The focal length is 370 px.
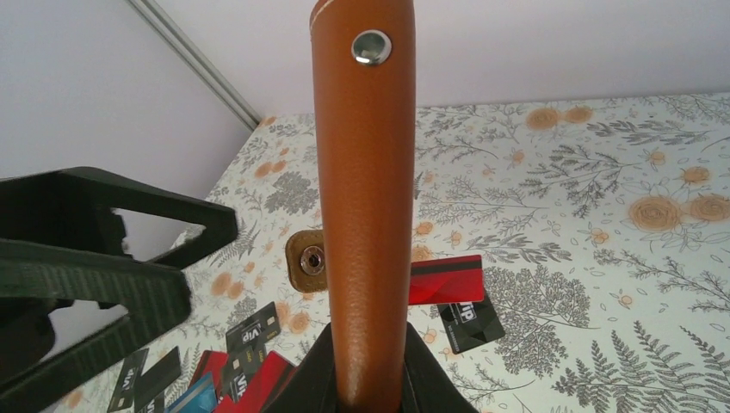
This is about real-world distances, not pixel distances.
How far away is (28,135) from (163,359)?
39.9cm

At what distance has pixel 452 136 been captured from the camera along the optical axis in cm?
53.2

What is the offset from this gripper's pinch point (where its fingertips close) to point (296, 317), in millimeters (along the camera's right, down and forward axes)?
(-93, 105, 383)

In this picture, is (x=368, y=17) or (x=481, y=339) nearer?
(x=368, y=17)

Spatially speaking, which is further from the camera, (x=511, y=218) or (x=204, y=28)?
(x=204, y=28)

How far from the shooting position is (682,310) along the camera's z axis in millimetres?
298

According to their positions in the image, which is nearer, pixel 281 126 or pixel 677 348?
pixel 677 348

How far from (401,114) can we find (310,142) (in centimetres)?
65.7

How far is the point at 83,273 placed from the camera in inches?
3.72

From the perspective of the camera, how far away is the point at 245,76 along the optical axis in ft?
2.443

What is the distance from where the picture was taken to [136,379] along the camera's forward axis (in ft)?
1.801

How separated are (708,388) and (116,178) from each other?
1.321 feet

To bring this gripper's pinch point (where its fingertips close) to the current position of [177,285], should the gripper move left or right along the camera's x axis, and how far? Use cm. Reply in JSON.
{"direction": "left", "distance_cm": 5.4}

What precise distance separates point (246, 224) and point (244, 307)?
163 millimetres

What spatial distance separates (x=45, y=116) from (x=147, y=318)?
0.670 meters

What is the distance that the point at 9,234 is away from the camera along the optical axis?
138 mm

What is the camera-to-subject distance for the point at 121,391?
549 millimetres

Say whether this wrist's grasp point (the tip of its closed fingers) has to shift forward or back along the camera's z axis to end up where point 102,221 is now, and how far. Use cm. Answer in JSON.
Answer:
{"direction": "forward", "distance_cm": 7.2}

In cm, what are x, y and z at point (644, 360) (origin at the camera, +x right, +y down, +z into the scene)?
(22.1, 12.0, 29.1)

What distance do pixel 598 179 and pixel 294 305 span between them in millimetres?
392

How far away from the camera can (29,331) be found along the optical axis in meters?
0.136

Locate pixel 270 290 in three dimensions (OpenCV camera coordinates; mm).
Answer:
(-136, 115, 526)

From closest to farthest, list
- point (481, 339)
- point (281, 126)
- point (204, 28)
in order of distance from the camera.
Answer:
point (481, 339), point (204, 28), point (281, 126)

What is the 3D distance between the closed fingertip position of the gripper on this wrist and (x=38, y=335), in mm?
135

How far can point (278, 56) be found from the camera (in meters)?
0.652

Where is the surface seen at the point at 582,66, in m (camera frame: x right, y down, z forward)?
(0.256, -0.170, 0.434)

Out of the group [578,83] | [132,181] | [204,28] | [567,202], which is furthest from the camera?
[204,28]
